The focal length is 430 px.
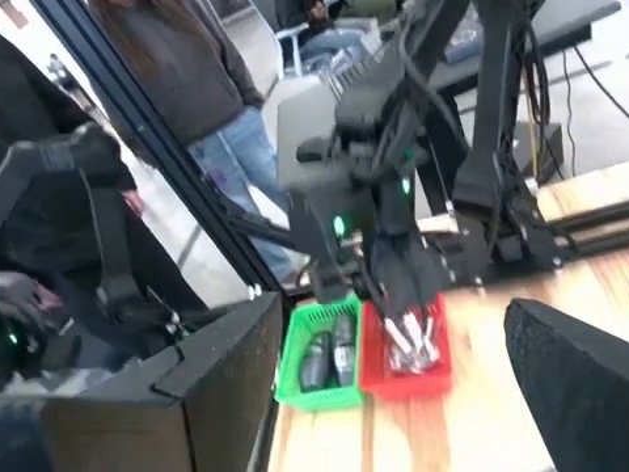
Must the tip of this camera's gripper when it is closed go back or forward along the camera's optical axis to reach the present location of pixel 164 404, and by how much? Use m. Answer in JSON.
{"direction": "back", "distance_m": 0.050}

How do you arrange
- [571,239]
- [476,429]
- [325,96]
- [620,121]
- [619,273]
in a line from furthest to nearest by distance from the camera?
[620,121] → [325,96] → [571,239] → [619,273] → [476,429]

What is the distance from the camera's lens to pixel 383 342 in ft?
1.93

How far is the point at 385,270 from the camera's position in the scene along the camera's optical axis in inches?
16.49

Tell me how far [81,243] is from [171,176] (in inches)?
35.75

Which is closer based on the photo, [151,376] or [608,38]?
[151,376]

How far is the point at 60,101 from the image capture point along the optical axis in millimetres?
1079

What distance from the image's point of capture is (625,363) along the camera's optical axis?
6.4 centimetres

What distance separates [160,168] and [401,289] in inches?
12.82

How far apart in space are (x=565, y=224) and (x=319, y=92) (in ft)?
3.00

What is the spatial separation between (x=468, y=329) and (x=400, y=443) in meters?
0.17

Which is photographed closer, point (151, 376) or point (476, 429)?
point (151, 376)

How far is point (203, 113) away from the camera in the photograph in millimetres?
1561

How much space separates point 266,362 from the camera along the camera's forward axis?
9.5 centimetres

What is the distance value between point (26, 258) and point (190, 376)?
57.75 inches

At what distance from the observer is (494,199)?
19.97 inches

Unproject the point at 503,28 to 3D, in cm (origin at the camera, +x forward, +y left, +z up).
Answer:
(44.0, -20.5, 22.4)

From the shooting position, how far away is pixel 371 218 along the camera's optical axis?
390 millimetres

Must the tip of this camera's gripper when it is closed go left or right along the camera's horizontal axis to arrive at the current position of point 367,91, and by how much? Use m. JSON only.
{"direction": "right", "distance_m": 0.027}

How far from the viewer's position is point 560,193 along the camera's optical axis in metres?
0.66

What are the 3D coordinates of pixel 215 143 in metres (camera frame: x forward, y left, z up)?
(1.703, 0.381, 0.361)

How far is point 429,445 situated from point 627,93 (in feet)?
8.14

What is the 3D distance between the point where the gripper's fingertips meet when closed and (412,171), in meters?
0.31

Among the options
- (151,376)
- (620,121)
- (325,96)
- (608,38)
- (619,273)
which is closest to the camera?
(151,376)

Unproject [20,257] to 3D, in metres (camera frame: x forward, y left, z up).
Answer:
(1.290, 0.838, -0.062)

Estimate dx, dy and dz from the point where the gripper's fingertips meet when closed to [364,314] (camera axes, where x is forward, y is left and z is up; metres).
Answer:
(0.477, -0.050, -0.089)
